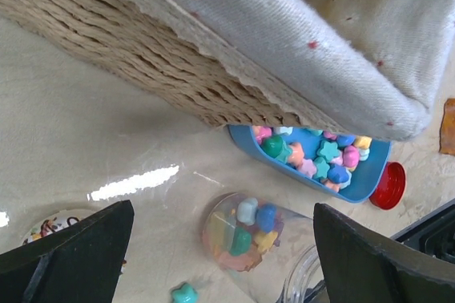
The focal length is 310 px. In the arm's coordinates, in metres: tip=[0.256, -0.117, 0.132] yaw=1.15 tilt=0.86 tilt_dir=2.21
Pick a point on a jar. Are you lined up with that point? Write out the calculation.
Jar: at (261, 242)
Where the gripper would land, going straight down: (152, 171)
Offset right in the picture ≈ 0.056 m
Offset up in the picture ≈ -0.044 m
Picture right, in the arm's axes = (cos(yaw), sin(yaw)) = (cos(1.15), sin(1.15)) = (0.408, 0.913)
Picture up, in the arm's axes = (-sin(yaw), cos(yaw)) = (-0.913, 0.408)
Move = offset right × picture right + offset up × picture up = 0.056 × (0.408, 0.913) + (-0.044) × (-0.913, 0.408) = (0.063, 0.033) m
Target = tip + move = (0.256, -0.117) + (0.063, 0.033) = (0.319, -0.084) m
Distance to move = √(0.063² + 0.033²) = 0.071 m
Lined up (within 0.02 m)? 0.071 ≥ 0.02, so no
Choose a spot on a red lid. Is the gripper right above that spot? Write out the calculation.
Red lid: at (389, 191)
Where the gripper would land, going straight down: (152, 171)
Offset right in the picture ≈ 0.326 m
Offset up in the picture ≈ -0.055 m
Picture right, in the arm's axes = (cos(yaw), sin(yaw)) = (cos(1.15), sin(1.15)) = (0.408, 0.913)
Picture up, in the arm's axes = (-sin(yaw), cos(yaw)) = (-0.913, 0.408)
Move = offset right × picture right + offset up × picture up = 0.326 × (0.408, 0.913) + (-0.055) × (-0.913, 0.408) = (0.183, 0.275) m
Target = tip + move = (0.256, -0.117) + (0.183, 0.275) = (0.439, 0.158) m
Distance to move = √(0.183² + 0.275²) = 0.330 m
Lined up (within 0.02 m)? 0.330 ≥ 0.02, so no
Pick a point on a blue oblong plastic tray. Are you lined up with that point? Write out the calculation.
Blue oblong plastic tray: at (366, 176)
Where the gripper would land, going straight down: (152, 171)
Offset right in the picture ≈ 0.233 m
Offset up in the picture ≈ -0.021 m
Picture right, in the arm's axes = (cos(yaw), sin(yaw)) = (cos(1.15), sin(1.15)) = (0.408, 0.913)
Picture up, in the arm's axes = (-sin(yaw), cos(yaw)) = (-0.913, 0.408)
Move = offset right × picture right + offset up × picture up = 0.233 × (0.408, 0.913) + (-0.021) × (-0.913, 0.408) = (0.114, 0.204) m
Target = tip + move = (0.256, -0.117) + (0.114, 0.204) = (0.370, 0.087) m
Distance to move = √(0.114² + 0.204²) = 0.234 m
Lined up (within 0.02 m)? 0.234 ≥ 0.02, so no
